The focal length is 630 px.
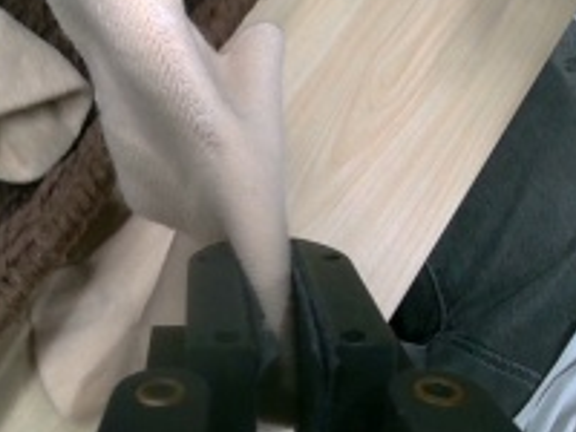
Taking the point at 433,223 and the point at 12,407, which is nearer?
the point at 12,407

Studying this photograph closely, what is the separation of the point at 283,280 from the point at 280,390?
0.02m

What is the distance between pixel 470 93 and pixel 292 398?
0.30m

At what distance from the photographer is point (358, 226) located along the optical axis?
1.053 ft

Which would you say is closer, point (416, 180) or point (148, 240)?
point (148, 240)

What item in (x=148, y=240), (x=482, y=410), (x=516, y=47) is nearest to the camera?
(x=482, y=410)

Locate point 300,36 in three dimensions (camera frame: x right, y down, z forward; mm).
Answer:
(5, -88, 315)

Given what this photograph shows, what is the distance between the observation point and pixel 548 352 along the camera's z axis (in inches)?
17.55

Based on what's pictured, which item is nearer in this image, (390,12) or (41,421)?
(41,421)

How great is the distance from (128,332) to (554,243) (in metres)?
0.32

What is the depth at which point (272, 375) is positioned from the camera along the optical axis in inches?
3.61

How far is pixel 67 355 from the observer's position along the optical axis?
250 millimetres

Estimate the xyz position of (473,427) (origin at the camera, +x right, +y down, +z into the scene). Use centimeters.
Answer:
(1.9, 2.2, 6.5)

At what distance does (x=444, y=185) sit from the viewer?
34.7 cm

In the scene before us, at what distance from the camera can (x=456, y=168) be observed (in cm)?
35.1

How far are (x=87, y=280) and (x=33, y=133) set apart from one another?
66 mm

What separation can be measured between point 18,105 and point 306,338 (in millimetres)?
178

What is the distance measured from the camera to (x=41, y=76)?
227mm

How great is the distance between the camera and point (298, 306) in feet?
0.31

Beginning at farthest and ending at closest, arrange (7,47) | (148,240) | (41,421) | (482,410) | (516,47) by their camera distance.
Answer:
(516,47) > (148,240) > (41,421) > (7,47) > (482,410)

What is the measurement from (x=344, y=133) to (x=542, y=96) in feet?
0.70

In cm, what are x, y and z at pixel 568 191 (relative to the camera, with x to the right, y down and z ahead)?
(19.3, -1.6, 46.6)

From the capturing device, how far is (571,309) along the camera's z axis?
1.507ft
